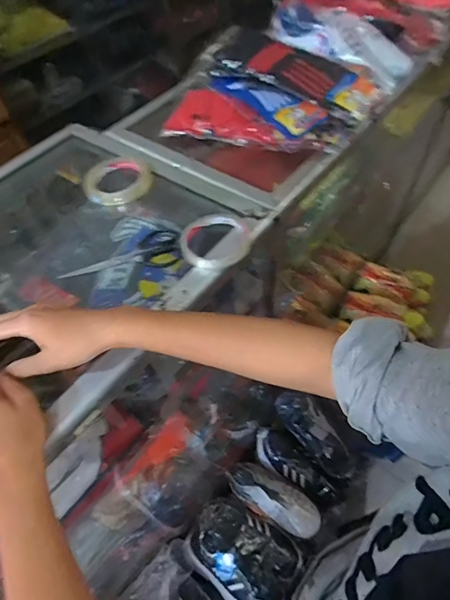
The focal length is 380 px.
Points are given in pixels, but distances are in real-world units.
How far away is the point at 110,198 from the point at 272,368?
35.8cm

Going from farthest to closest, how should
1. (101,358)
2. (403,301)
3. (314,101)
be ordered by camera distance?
(403,301) → (314,101) → (101,358)

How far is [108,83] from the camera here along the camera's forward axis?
2046mm

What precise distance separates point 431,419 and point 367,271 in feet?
3.95

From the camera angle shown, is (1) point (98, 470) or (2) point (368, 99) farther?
(2) point (368, 99)

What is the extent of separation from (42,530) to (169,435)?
77.7 cm

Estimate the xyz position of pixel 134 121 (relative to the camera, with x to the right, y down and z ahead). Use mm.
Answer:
(-170, -337, 723)

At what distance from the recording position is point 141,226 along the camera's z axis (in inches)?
23.75

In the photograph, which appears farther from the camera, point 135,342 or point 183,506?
point 183,506

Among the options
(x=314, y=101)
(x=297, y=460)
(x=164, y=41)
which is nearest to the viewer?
(x=314, y=101)

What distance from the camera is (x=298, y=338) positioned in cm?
35.4

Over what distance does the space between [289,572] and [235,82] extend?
3.513 ft

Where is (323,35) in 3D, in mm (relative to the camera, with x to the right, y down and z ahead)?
(173, -462, 672)

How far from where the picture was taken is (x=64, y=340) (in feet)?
1.16

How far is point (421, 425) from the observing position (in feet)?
0.88

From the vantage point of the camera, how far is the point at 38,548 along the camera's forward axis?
0.30 meters

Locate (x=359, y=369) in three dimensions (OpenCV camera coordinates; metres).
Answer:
(0.108, 0.056, 0.308)

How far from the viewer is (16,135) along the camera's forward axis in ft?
4.76

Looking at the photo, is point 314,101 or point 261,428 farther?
point 261,428

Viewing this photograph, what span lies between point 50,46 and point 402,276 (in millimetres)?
1645

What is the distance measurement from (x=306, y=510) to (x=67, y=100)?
1847mm

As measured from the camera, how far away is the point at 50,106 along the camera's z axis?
66.85 inches

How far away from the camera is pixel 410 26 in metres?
0.77
